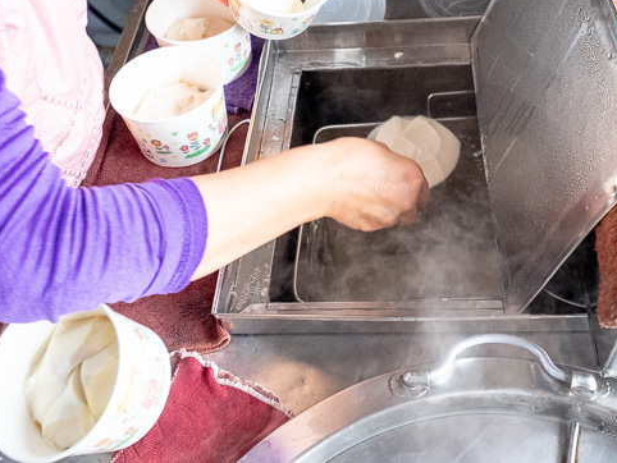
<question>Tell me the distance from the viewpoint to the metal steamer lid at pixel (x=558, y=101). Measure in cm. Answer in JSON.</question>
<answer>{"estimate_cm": 58.1}</answer>
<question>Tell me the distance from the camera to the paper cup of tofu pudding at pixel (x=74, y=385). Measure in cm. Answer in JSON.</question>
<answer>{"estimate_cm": 53.2}</answer>
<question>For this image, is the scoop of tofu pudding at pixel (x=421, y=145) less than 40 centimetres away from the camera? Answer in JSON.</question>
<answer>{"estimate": false}</answer>
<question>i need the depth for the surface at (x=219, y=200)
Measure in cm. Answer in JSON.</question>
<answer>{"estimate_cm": 52.9}</answer>
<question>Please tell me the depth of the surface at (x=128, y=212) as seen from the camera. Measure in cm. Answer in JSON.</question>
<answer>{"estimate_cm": 48.1}</answer>
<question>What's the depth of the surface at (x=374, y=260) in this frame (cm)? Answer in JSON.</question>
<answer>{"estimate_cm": 69.8}</answer>
